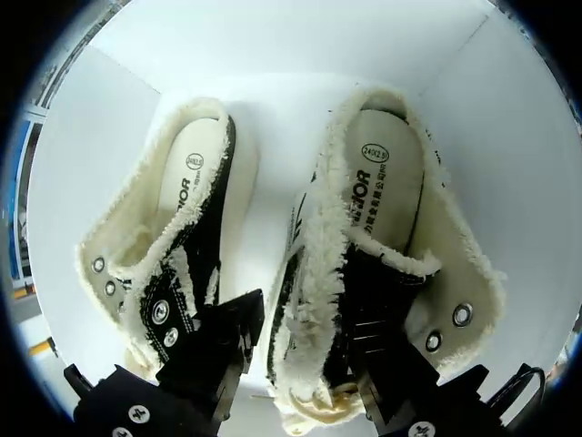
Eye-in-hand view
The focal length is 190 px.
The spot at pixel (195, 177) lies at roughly 0.119m from the camera.
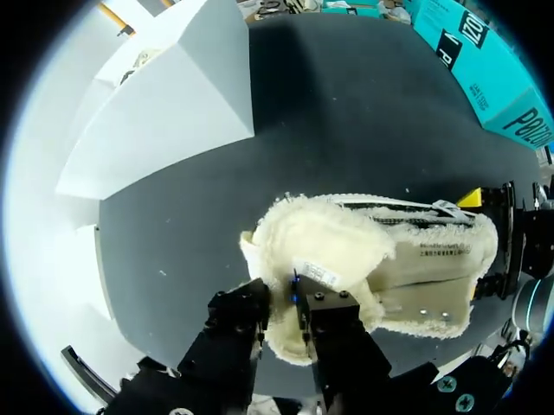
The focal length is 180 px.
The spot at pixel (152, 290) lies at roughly 0.219m from the camera.
